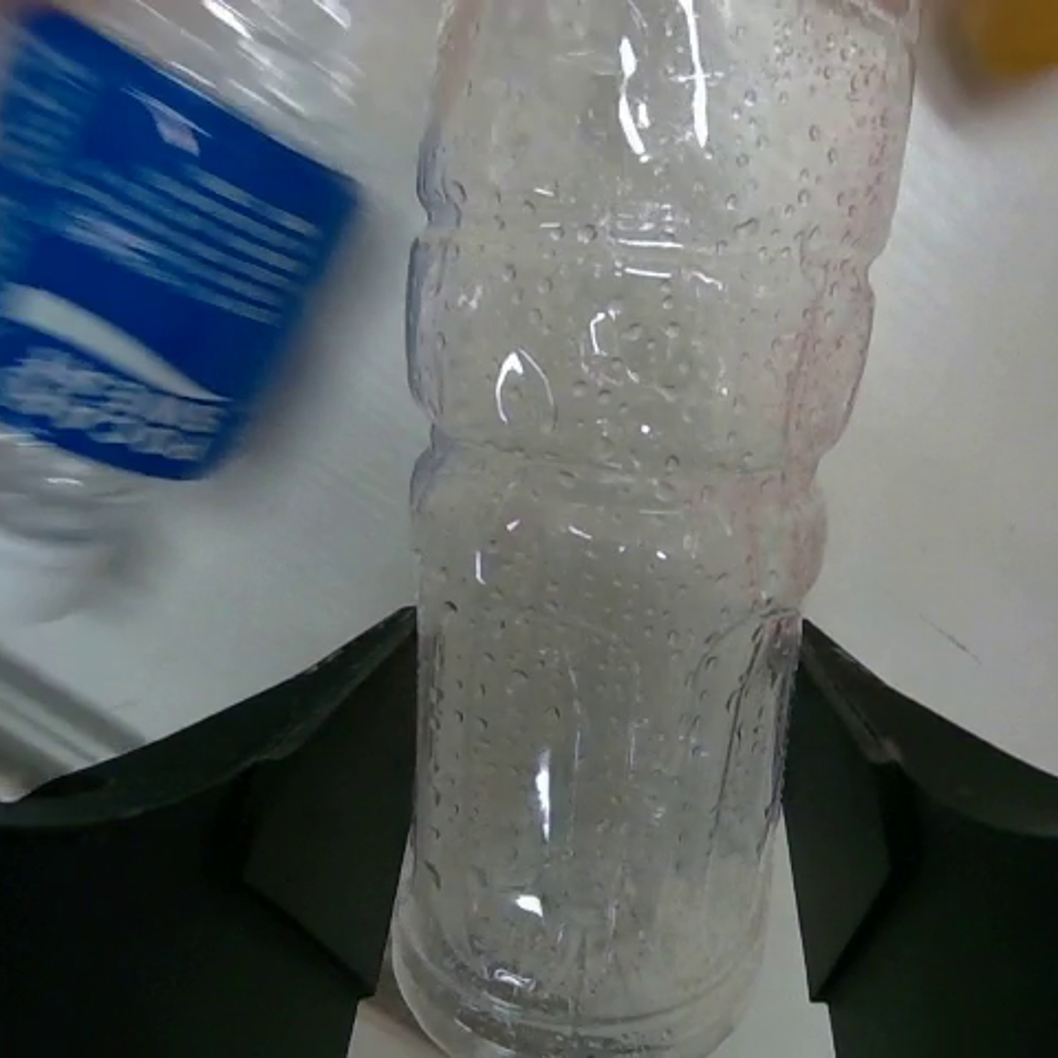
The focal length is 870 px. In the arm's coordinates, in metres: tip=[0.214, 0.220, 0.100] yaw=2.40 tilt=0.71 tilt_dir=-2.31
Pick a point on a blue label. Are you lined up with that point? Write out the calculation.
Blue label: pixel (142, 243)
Where the gripper would land if lowered vertically: (603, 638)
Offset right in the image ≈ -0.083 m
Offset up in the image ≈ 0.067 m
Image right, in the arm's axes = (cos(yaw), sin(yaw)) = (cos(2.40), sin(2.40)) = (-0.737, 0.675)
Image up, in the arm's axes = (-sin(yaw), cos(yaw)) = (-0.675, -0.737)
Move = offset right × image right + offset up × image up = -0.083 × (-0.737, 0.675) + 0.067 × (-0.675, -0.737) = (0.016, -0.105) m
Goal = tip + move = (0.214, 0.220) + (0.016, -0.105) = (0.230, 0.115) m
Length of the move = √(0.016² + (-0.105)²) = 0.106 m
Lined up (within 0.02 m)? 0.106 ≥ 0.02, so no
